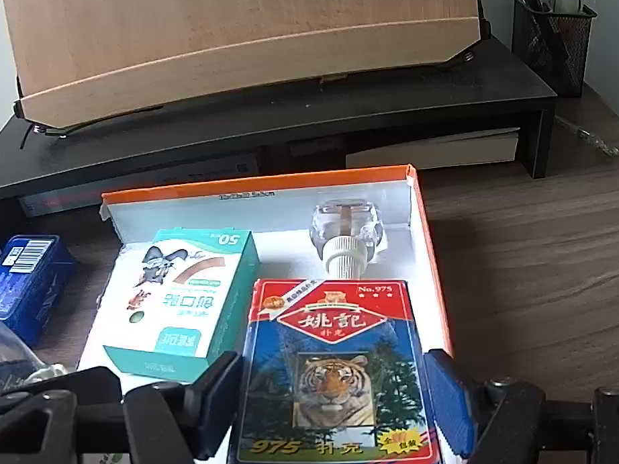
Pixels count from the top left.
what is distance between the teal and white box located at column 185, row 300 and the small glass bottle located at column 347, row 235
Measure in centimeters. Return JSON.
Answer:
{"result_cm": 11.1}
